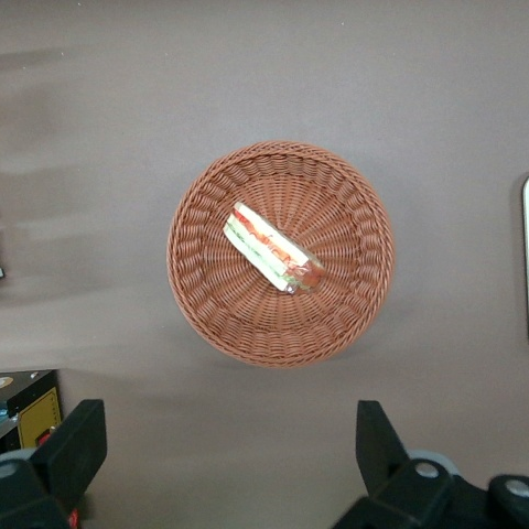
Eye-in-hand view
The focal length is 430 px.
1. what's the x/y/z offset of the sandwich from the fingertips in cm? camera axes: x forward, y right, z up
[34.3, 2.0, 7.7]
